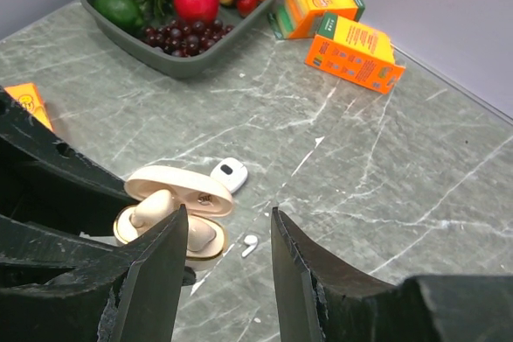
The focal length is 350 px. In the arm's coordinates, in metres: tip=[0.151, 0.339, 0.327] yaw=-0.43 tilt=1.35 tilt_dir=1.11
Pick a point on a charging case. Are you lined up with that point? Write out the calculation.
Charging case: at (204, 197)
Where the gripper would land, going straight down: (223, 235)
Error right in the picture ≈ -0.010 m
Error up in the picture ≈ 0.016 m
Picture right, in the arm's axes = (cos(yaw), sin(yaw)) = (cos(-0.43), sin(-0.43)) = (0.909, -0.417)
Picture up, in the arm's axes = (-sin(yaw), cos(yaw)) = (0.417, 0.909)
Move = error right × picture right + error up × picture up = -0.010 × (0.909, -0.417) + 0.016 × (0.417, 0.909) = (-0.002, 0.019) m
New position = tip + move = (0.151, 0.339) + (-0.002, 0.019) = (0.149, 0.358) m
Distance to move = √((-0.002)² + 0.019²) = 0.019 m
Lined up (within 0.02 m)? 0.019 < 0.02, so yes
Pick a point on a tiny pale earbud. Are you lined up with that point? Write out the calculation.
Tiny pale earbud: at (156, 207)
Where the gripper would land, going straight down: (223, 235)
Error right in the picture ≈ -0.032 m
Error up in the picture ≈ 0.006 m
Picture right, in the arm's axes = (cos(yaw), sin(yaw)) = (cos(-0.43), sin(-0.43)) = (0.909, -0.417)
Picture up, in the arm's axes = (-sin(yaw), cos(yaw)) = (0.417, 0.909)
Move = error right × picture right + error up × picture up = -0.032 × (0.909, -0.417) + 0.006 × (0.417, 0.909) = (-0.027, 0.019) m
New position = tip + move = (0.151, 0.339) + (-0.027, 0.019) = (0.124, 0.358) m
Distance to move = √((-0.027)² + 0.019²) = 0.033 m
Lined up (within 0.02 m)? 0.033 ≥ 0.02, so no
